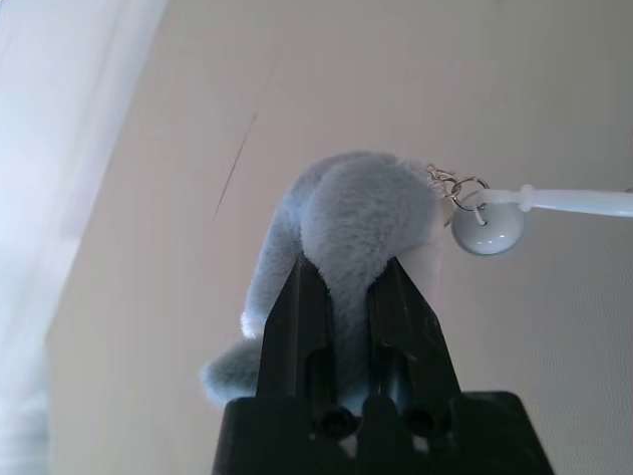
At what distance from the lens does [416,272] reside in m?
0.118

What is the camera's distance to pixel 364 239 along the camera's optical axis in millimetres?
108

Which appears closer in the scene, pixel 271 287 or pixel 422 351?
pixel 422 351

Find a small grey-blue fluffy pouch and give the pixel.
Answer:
[340,222]

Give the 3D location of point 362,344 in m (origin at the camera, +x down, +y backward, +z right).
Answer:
(0.027, -0.098, 0.011)

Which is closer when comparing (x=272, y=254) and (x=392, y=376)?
(x=392, y=376)

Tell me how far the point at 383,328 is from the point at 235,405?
1.48 inches

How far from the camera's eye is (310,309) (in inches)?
3.66

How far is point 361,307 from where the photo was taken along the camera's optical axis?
0.330ft

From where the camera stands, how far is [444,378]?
75mm

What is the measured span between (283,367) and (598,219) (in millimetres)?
140

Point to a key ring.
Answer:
(465,188)

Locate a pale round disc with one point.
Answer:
[489, 226]

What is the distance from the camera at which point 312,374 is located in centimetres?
8.0

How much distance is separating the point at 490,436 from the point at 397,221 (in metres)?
0.066

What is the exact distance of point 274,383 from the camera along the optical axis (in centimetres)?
7.8

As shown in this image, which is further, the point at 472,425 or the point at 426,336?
the point at 426,336

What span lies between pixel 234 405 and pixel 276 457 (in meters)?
0.012

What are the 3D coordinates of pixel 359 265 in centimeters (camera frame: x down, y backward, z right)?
(0.7, -10.4, 1.1)

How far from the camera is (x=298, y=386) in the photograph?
0.248ft
